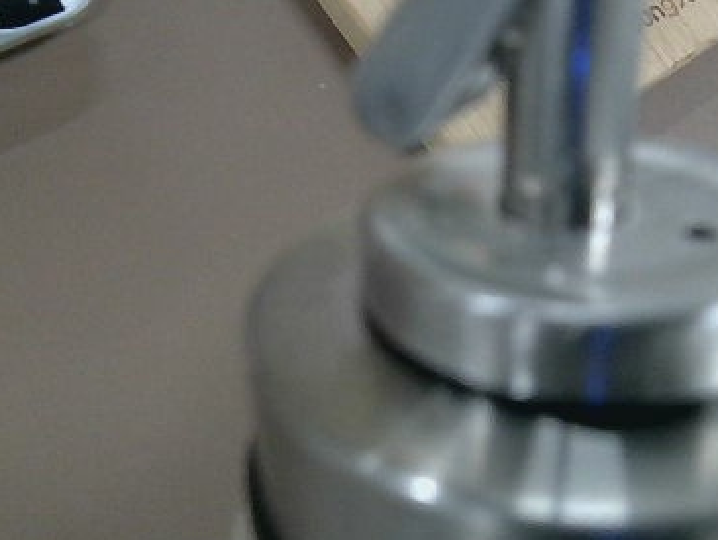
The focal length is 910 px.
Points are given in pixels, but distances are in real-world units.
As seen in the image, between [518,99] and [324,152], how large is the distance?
0.145 m

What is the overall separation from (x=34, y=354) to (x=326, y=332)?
122 millimetres

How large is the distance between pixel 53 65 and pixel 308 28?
0.097 m

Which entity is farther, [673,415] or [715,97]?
[715,97]

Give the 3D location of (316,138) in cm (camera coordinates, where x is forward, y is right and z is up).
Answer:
(36.1, -1.6, 5.1)

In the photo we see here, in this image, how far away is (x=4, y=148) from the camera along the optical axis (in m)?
0.334

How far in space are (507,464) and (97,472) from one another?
16.3 cm

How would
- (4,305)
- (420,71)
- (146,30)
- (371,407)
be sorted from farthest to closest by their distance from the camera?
(146,30)
(4,305)
(371,407)
(420,71)

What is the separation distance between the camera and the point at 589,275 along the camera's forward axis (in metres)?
0.230

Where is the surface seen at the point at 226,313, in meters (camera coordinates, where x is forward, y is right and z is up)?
(0.334, -0.048, -0.016)

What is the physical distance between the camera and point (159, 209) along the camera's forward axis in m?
0.340

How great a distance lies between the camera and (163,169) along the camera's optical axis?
34.4 centimetres

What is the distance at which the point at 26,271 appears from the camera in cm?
32.4

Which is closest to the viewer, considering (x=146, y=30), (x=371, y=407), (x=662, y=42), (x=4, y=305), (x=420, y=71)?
(x=420, y=71)

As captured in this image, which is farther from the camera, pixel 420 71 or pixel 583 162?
pixel 583 162

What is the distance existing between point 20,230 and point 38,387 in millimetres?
56

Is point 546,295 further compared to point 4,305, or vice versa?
point 4,305

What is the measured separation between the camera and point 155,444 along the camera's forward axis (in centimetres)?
31.5

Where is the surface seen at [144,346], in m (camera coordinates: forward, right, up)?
(0.324, -0.075, -0.027)

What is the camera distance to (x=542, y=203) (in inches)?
9.36

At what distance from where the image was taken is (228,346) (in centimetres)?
33.0

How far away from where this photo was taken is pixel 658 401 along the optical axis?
8.81 inches

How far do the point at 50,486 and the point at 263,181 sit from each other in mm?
132
